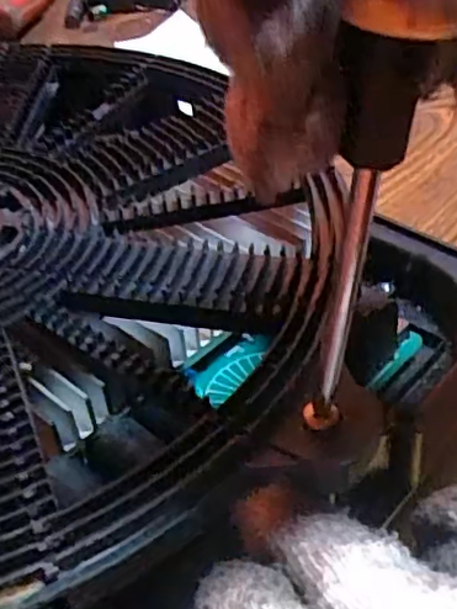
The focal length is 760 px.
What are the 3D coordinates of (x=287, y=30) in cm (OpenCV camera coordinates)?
(0.8, -3.6, 10.0)

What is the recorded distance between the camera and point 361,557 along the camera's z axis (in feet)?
0.468

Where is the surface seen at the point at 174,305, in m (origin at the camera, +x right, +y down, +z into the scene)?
(-0.014, 0.000, 0.195)

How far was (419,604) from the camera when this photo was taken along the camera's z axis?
0.434ft

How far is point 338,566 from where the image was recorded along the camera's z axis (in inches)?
5.62

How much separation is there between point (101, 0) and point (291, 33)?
17.81 inches

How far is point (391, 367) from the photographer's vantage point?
24.9 centimetres

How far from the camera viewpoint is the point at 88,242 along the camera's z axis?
21.4cm

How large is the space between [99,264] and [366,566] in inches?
4.27

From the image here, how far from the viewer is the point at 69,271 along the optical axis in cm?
20.6

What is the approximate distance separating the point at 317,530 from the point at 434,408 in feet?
0.289

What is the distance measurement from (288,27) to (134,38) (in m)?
0.447

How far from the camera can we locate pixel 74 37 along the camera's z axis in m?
0.504

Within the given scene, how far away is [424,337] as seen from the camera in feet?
0.849

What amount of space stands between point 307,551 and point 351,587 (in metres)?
0.014

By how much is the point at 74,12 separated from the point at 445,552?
0.448m

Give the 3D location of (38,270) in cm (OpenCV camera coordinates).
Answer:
(-5.0, -0.9, 20.6)

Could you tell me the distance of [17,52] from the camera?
29.8cm
